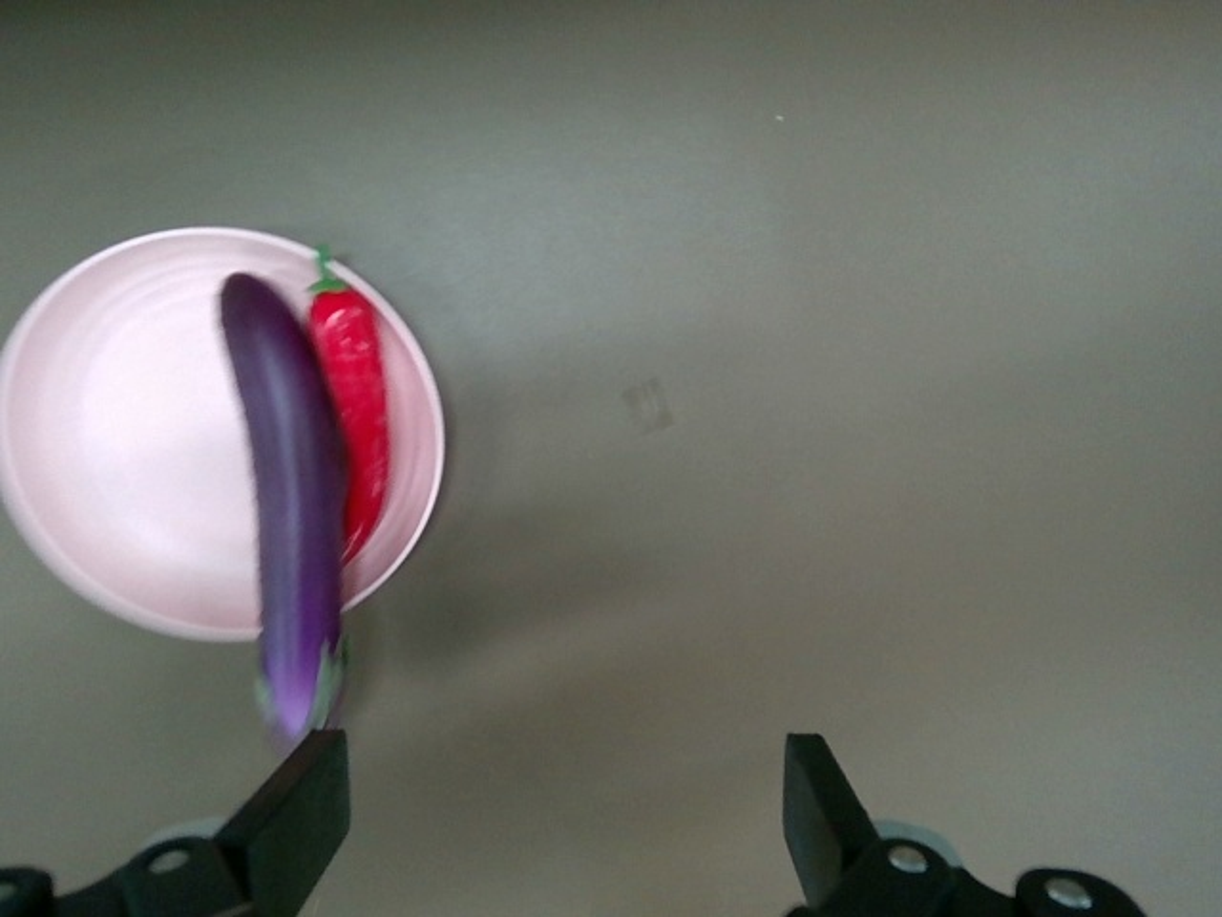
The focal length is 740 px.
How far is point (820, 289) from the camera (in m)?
0.42
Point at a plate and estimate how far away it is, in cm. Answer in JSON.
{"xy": [125, 453], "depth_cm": 36.6}
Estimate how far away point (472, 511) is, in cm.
40.7
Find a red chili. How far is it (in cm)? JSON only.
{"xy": [340, 314], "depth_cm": 34.7}
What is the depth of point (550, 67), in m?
0.37
